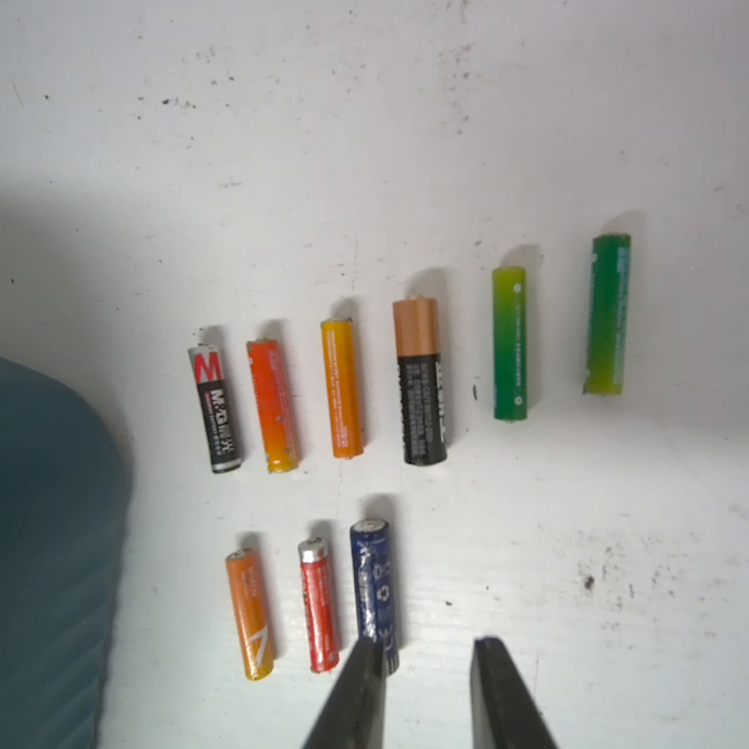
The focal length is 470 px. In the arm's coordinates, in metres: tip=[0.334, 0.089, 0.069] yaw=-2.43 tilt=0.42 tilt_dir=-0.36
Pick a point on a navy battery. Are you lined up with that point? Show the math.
Navy battery: pixel (375, 588)
Where the gripper would land: (456, 539)
Offset right in the picture ≈ -0.026 m
Offset up in the picture ≈ -0.015 m
Picture right, in the arm's axes = (cos(yaw), sin(yaw)) = (cos(-2.43), sin(-2.43)) = (-0.757, -0.653)
Picture up, in the arm's axes = (-sin(yaw), cos(yaw)) = (0.653, -0.757)
Move = offset right · picture right + offset up · picture up = -0.026 · (-0.757, -0.653) + (-0.015) · (0.653, -0.757) = (0.010, 0.028) m
Target = tip + move = (0.334, 0.089) + (0.010, 0.028) = (0.344, 0.117) m
Distance to move = √(0.010² + 0.028²) = 0.030 m
Lined up (within 0.02 m)? 0.030 ≥ 0.02, so no
